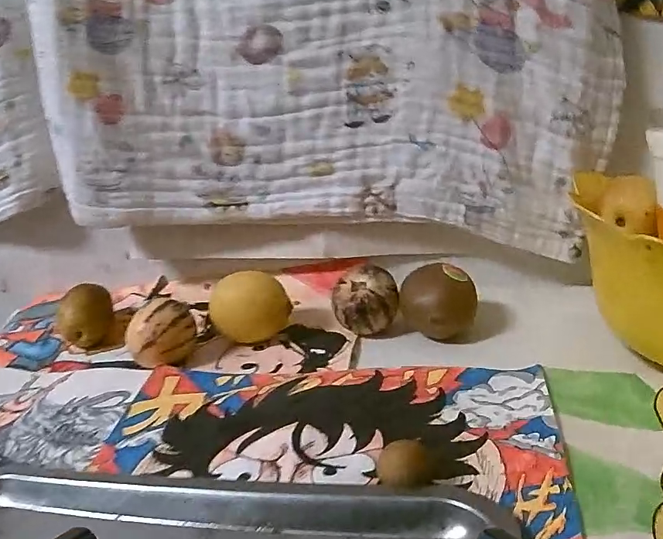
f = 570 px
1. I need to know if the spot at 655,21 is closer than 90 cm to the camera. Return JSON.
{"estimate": true}
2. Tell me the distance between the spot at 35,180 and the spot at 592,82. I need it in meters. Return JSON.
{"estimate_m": 0.492}
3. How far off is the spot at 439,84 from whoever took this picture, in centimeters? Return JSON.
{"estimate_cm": 41.7}
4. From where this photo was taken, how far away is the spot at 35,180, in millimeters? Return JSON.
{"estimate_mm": 508}
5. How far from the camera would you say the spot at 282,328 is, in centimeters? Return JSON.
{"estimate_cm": 45.3}
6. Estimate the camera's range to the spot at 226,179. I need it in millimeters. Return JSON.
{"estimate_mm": 474}
